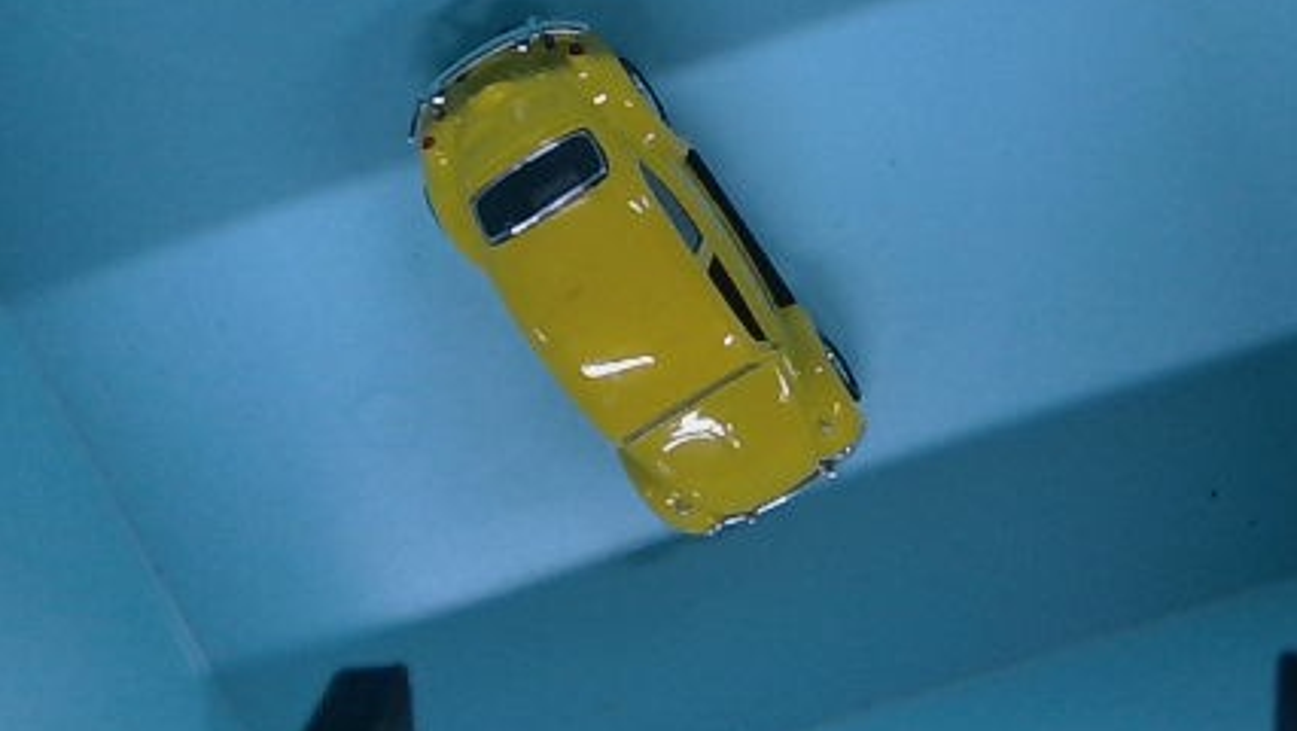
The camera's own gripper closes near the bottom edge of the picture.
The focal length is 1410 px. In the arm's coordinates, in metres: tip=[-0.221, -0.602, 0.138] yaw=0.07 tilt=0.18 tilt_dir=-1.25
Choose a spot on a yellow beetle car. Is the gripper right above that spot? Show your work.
Yellow beetle car: at (634, 278)
Going straight down, the gripper lands at: (776, 372)
Offset right in the image ≈ -0.025 m
Offset up in the image ≈ 0.019 m
Image right, in the arm's axes = (cos(yaw), sin(yaw)) = (cos(0.07), sin(0.07)) = (0.998, 0.070)
Image up, in the arm's axes = (-sin(yaw), cos(yaw)) = (-0.070, 0.998)
Move = offset right · image right + offset up · image up = -0.025 · (0.998, 0.070) + 0.019 · (-0.070, 0.998) = (-0.026, 0.017) m
Target = tip + move = (-0.221, -0.602) + (-0.026, 0.017) = (-0.247, -0.585) m
Length of the move = √((-0.026)² + 0.017²) = 0.031 m
Lined up (within 0.02 m)? 0.031 ≥ 0.02, so no
